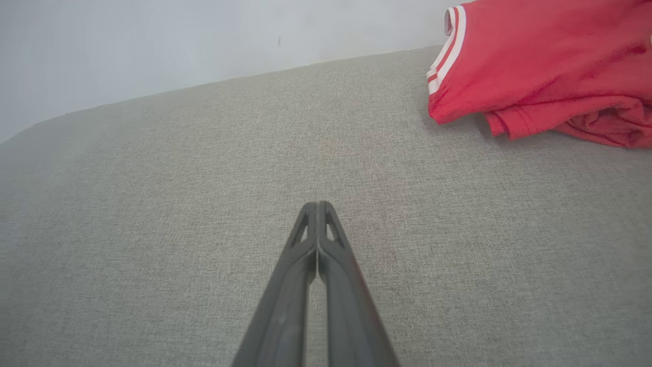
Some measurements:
Seen from the camera, the spot at pixel <513, 263> lies at a depth of 0.148 m.
distance from the spot at pixel <592, 172> to the spot at pixel <80, 210> is roughly 0.432 m
Measured point to point, the spot at pixel <577, 130> and the spot at pixel <532, 330> are 0.166 m apart.
In this image, the depth of the spot at pixel <577, 130> is roughly 0.190 m.
